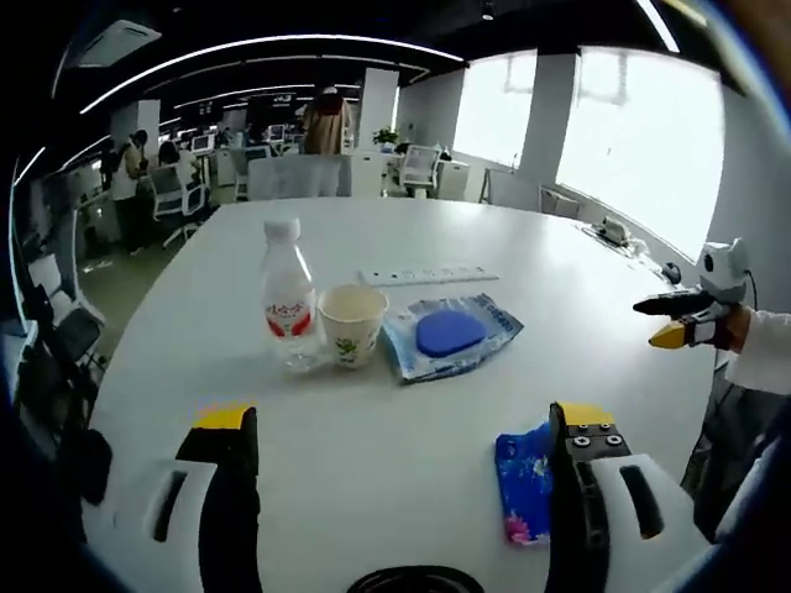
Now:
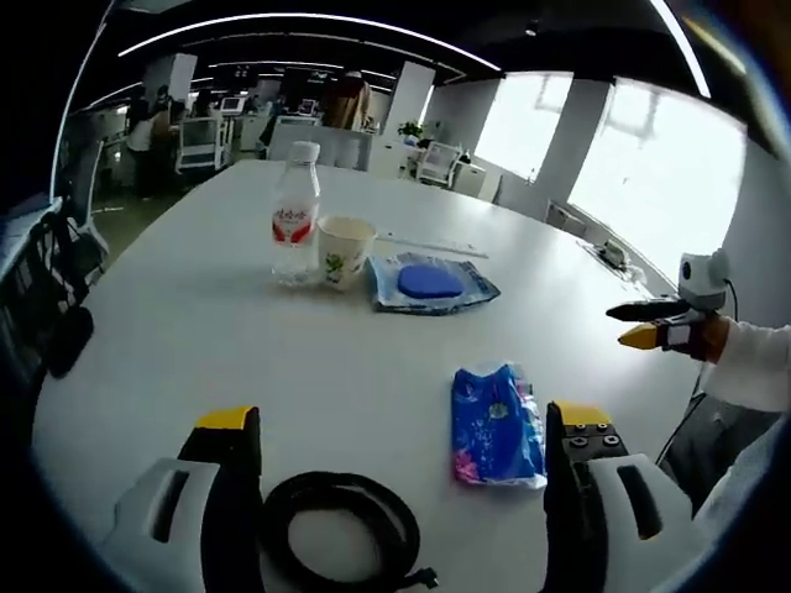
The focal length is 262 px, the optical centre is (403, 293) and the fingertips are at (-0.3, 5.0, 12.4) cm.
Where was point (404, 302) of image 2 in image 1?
[430, 367]
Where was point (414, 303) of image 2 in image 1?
[440, 365]
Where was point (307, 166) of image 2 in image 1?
[289, 244]
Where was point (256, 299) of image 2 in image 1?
[269, 393]
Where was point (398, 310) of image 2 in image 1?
[424, 379]
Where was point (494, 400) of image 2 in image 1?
[538, 456]
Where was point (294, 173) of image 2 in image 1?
[277, 253]
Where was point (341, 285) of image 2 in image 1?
[358, 362]
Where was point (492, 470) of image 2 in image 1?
[543, 526]
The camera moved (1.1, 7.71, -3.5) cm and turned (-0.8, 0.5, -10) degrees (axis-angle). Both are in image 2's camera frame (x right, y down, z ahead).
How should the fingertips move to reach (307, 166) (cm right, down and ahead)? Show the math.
In image 1: (289, 244)
Lens distortion: too large to triangulate
Estimated depth ≈ 24.4 cm
Right of the camera ≈ -10.3 cm
Down from the camera ≈ -13.7 cm
Offset = (right, down, depth) − fingertips = (-10.3, -13.7, 24.4) − (-0.3, 5.0, 12.4) = (-10.0, -18.7, 12.0) cm
Between the fingers? no
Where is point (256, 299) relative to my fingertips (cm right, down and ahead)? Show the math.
In image 1: (269, 393)
Lens distortion: too large to triangulate
Estimated depth ≈ 27.8 cm
Right of the camera ≈ -17.5 cm
Down from the camera ≈ 0.7 cm
Offset = (right, down, depth) − fingertips = (-17.5, 0.7, 27.8) − (-0.3, 5.0, 12.4) = (-17.2, -4.3, 15.4) cm
Between the fingers? no
